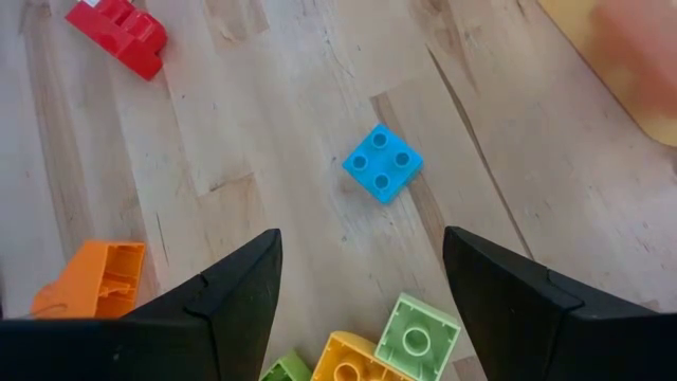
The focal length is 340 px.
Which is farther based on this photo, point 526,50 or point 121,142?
point 121,142

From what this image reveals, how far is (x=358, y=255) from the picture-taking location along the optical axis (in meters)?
0.202

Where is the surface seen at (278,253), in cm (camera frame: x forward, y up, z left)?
(10.0, -1.9, 1.7)

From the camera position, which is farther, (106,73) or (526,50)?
(106,73)

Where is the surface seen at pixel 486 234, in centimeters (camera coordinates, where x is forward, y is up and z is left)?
(18.6, -2.5, -8.0)

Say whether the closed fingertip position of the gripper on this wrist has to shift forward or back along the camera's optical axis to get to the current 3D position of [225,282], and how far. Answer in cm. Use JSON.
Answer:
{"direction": "back", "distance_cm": 3.9}

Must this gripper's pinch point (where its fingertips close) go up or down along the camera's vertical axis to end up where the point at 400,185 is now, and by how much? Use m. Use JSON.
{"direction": "up", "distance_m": 0.020}

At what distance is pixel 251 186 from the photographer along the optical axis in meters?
0.226

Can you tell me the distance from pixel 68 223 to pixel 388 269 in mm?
244

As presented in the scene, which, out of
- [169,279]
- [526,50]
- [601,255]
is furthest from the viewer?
[169,279]

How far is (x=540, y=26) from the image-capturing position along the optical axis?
194mm

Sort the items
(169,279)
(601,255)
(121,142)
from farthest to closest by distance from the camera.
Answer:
(121,142)
(169,279)
(601,255)

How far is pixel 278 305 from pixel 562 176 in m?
0.175

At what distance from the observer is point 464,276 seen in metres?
0.091

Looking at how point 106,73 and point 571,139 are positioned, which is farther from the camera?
point 106,73

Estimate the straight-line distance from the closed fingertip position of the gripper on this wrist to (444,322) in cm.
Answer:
8.0

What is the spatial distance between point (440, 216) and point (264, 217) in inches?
4.24

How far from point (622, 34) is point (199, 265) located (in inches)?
11.05

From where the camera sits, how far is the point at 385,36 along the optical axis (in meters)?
0.217

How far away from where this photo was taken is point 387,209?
0.201 meters

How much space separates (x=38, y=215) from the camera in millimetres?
269

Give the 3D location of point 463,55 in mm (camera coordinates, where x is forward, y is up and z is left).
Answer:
(203, 79, -75)

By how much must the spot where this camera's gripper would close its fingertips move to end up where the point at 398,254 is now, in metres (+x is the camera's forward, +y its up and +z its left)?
(0.087, -0.019, -0.024)

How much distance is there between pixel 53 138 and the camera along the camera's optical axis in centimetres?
27.7

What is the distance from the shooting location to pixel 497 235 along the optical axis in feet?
0.605

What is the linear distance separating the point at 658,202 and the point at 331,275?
17.1 cm

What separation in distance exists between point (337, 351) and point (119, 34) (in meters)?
0.252
